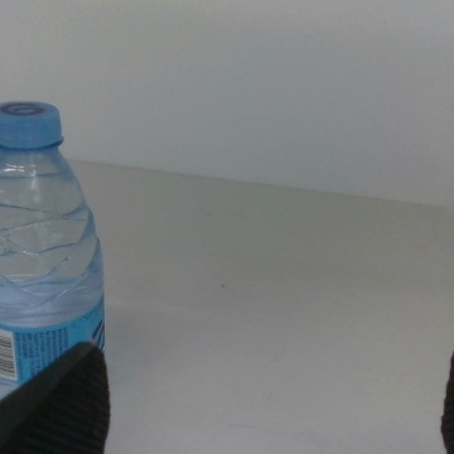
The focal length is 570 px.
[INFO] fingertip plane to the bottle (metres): 0.155
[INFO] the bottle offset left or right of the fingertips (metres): left by 0.111
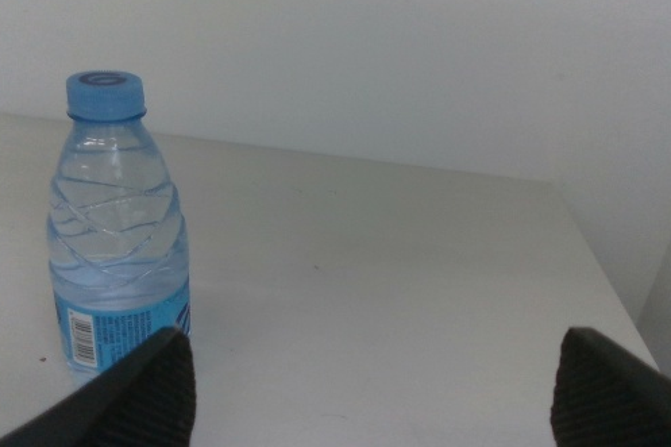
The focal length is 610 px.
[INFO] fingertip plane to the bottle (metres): 0.155
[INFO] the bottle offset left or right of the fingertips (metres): left by 0.112
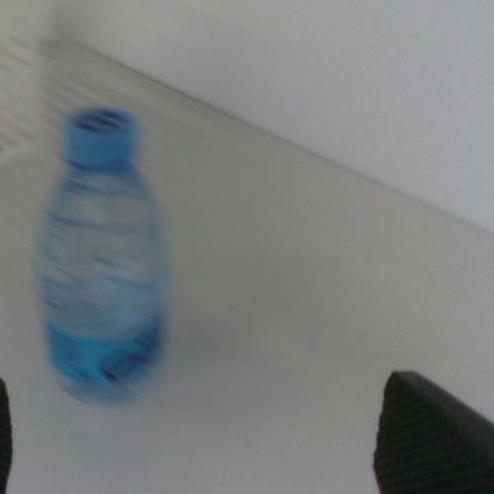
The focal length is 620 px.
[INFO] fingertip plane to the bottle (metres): 0.154
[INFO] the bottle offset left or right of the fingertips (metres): left by 0.035
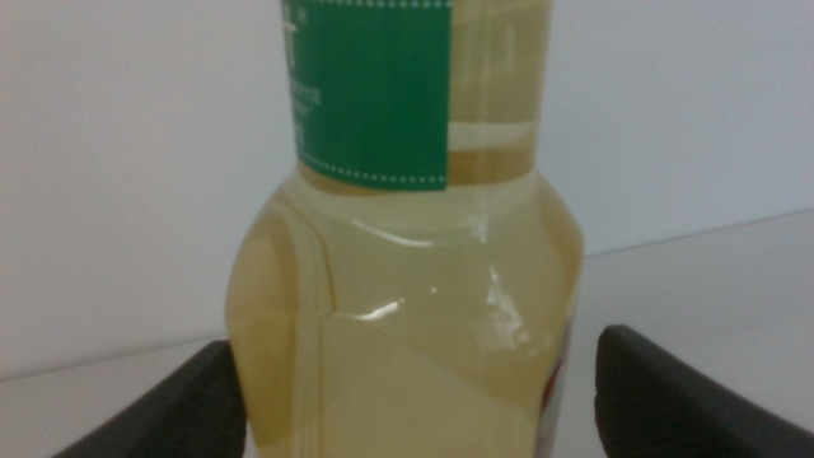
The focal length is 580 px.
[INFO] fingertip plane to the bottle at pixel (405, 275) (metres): 0.184
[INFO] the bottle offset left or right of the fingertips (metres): left by 0.005
